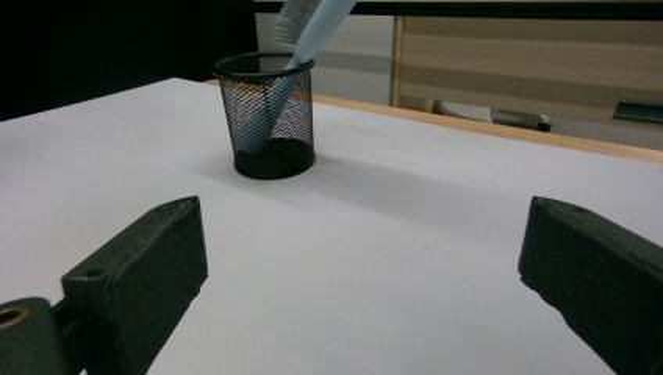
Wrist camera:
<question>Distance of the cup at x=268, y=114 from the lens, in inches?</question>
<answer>11.3 in</answer>
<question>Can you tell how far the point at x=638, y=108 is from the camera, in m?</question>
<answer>1.095 m</answer>
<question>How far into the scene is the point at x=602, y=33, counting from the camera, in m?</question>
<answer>1.048 m</answer>
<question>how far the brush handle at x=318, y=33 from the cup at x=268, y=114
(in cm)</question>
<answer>7.7 cm</answer>
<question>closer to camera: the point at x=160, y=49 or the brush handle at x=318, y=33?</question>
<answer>the brush handle at x=318, y=33</answer>
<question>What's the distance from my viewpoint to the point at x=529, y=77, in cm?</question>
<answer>121.8 cm</answer>
